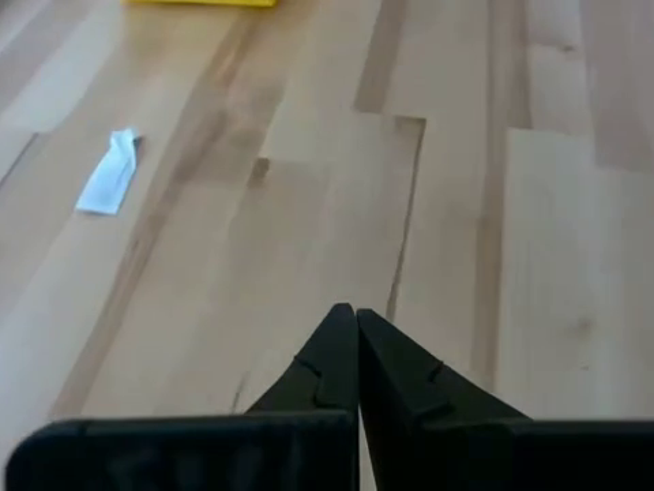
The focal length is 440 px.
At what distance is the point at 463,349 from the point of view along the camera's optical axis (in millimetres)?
181

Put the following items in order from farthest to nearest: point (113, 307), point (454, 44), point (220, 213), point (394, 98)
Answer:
point (454, 44)
point (394, 98)
point (220, 213)
point (113, 307)

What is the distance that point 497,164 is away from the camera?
230 millimetres

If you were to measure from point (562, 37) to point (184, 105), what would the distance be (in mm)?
240

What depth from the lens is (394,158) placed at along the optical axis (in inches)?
9.32

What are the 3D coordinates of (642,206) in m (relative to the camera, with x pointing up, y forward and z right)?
(0.018, 0.211, 0.150)

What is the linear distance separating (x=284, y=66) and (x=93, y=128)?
12.4 centimetres

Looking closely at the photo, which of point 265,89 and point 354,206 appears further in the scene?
point 265,89

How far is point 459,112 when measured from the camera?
0.251 m

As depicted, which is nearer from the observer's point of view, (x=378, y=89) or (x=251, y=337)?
(x=251, y=337)

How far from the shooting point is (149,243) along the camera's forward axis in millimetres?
219

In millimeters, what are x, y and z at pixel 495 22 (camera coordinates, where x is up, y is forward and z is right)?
(146, 291, 111)

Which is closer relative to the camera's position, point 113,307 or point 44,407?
point 44,407

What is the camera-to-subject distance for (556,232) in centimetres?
20.7

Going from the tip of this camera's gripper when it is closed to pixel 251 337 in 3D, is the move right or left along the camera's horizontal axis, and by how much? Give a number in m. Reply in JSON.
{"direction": "left", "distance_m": 0.041}

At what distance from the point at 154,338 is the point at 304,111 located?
0.497 ft

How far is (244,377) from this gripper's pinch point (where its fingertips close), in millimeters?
90

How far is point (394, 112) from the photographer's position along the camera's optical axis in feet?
0.835

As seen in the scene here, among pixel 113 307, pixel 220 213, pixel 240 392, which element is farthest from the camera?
pixel 220 213

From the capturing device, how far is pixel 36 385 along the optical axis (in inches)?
7.28

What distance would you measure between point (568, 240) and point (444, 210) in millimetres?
57

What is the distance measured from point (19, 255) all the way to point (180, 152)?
0.322ft

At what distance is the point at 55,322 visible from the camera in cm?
20.0

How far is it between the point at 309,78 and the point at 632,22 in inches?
8.18

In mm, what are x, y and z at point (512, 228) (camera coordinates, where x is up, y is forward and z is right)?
(8, 209, 88)

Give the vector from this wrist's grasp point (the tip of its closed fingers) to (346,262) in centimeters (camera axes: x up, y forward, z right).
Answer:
(1.2, 9.6, 0.1)

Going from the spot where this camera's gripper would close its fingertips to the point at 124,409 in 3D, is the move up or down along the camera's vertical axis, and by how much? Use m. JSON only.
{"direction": "down", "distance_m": 0.047}
